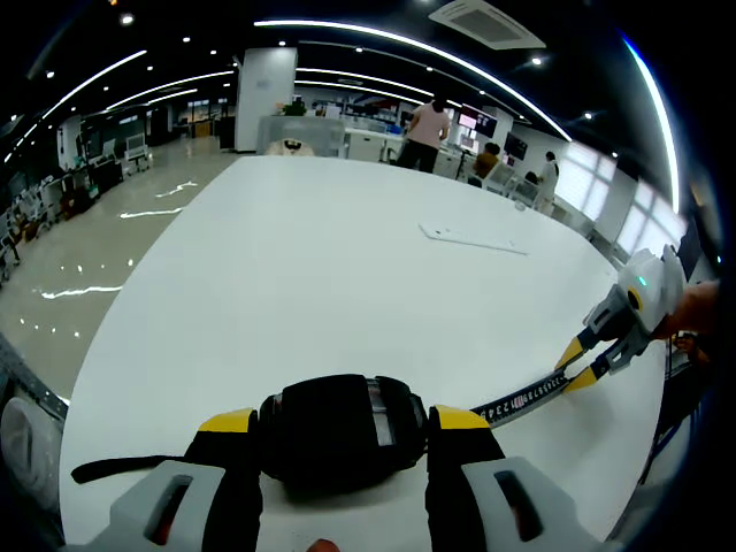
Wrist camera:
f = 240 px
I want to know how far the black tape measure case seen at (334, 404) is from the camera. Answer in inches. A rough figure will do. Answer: about 3 inches
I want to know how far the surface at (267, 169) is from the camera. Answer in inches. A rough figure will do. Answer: about 23 inches
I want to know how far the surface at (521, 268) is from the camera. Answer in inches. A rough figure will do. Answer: about 16 inches
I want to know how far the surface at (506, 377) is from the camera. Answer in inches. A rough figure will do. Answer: about 8 inches
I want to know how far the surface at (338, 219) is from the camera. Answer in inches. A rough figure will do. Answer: about 16 inches
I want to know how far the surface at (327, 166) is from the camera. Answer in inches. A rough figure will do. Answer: about 27 inches
